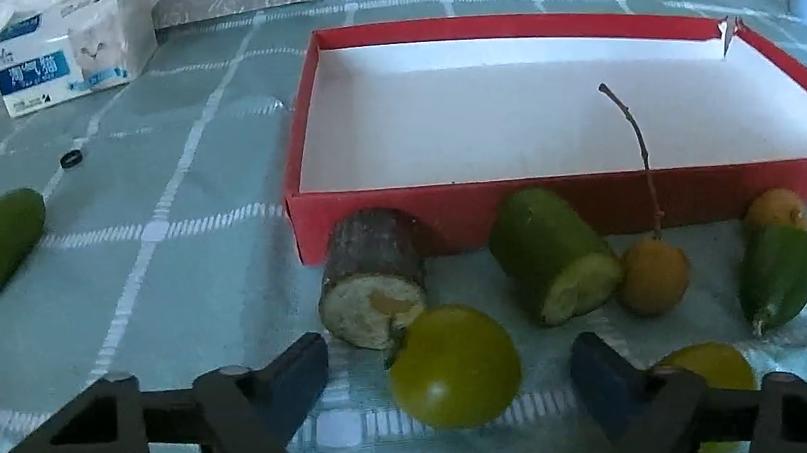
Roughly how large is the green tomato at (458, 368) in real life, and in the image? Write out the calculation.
Real span ≈ 3.4 cm
Opposite edges: (433, 427), (483, 314)
Span in pixels = √((483 - 433)² + (427 - 314)²) = 124 px
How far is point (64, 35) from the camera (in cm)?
31.0
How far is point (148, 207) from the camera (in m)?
0.23
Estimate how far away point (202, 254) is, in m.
0.20
